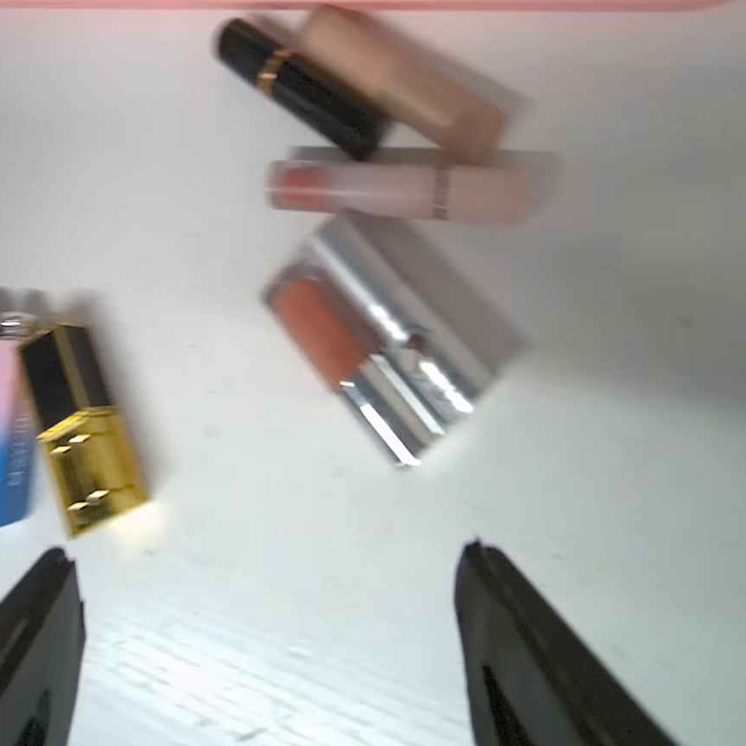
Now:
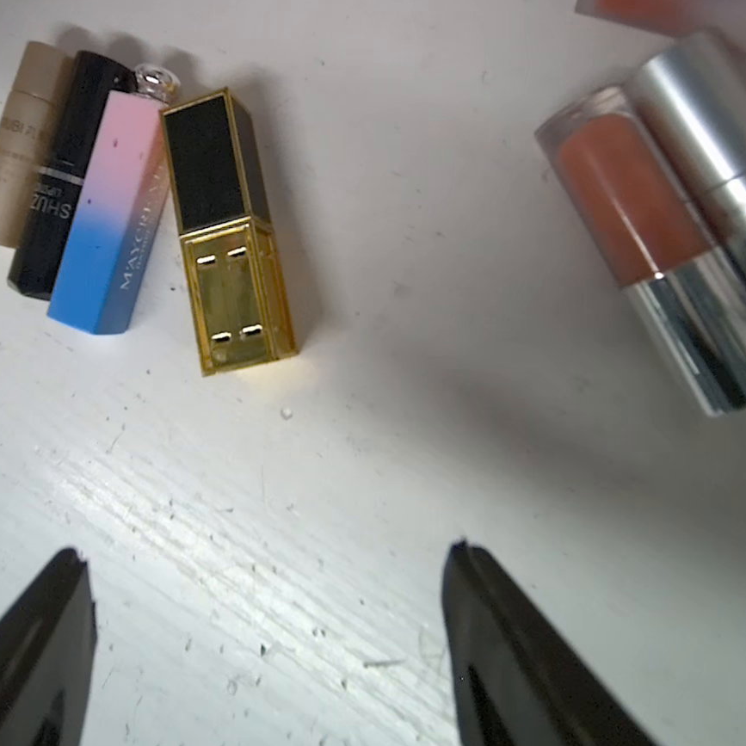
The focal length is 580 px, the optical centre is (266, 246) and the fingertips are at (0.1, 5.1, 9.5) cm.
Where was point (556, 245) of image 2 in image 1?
[296, 372]
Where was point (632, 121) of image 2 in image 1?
[312, 280]
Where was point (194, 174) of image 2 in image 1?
[45, 388]
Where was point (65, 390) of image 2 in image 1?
out of view
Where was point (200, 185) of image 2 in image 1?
[50, 395]
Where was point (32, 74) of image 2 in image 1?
out of view
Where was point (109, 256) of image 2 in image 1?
out of view
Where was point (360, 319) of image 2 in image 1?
[187, 461]
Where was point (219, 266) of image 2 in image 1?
[73, 451]
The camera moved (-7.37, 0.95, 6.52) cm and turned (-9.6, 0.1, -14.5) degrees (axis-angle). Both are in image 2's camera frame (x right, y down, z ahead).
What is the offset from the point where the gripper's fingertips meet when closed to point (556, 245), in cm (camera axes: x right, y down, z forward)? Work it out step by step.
In image 1: (296, 372)
Lens distortion: small
Without the rotation = (296, 372) rotated by (9.6, -0.1, 14.5) degrees = (275, 277)
Shift in x = 275 - 556 = -281 px
Pixels from centre = 275 - 266 = 9 px
Depth = (focal length * move right - pixels from centre * move ahead) / shift = (580 * (-7.37) - 9 * 6.52) / (-281) = (-4274.6 - 58.68) / (-281) = -4333.28 / (-281) = 15.4 cm
Right of the camera = (x - centre x) * depth / focal length = (556 - 266) * 15.4 / 580 = 7.7 cm
Down from the camera = (y - centre y) * depth / focal length = (245 - 246) * 15.4 / 580 = 0.0 cm
From the fingertips = (right, down, depth) - fingertips = (7.7, 0.0, 15.4) - (0.1, 5.1, 9.5) = (7.6, -5.1, 5.9) cm
Between the fingers? no
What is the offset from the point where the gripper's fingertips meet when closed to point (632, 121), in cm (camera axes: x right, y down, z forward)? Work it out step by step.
In image 1: (312, 280)
Lens distortion: small
Without the rotation = (312, 280) rotated by (9.6, -0.1, 14.5) degrees = (313, 194)
Shift in x = 313 - 632 = -319 px
Pixels from centre = 313 - 266 = 47 px
Depth = (focal length * move right - pixels from centre * move ahead) / shift = (580 * (-7.37) - 47 * 6.52) / (-319) = (-4274.6 - 306.44) / (-319) = -4581.04 / (-319) = 14.4 cm
Right of the camera ~ 9.1 cm
Down from the camera ~ -2.9 cm
From the fingertips = (right, down, depth) - fingertips = (9.1, -2.9, 14.4) - (0.1, 5.1, 9.5) = (9.0, -8.0, 4.9) cm
Between the fingers? no
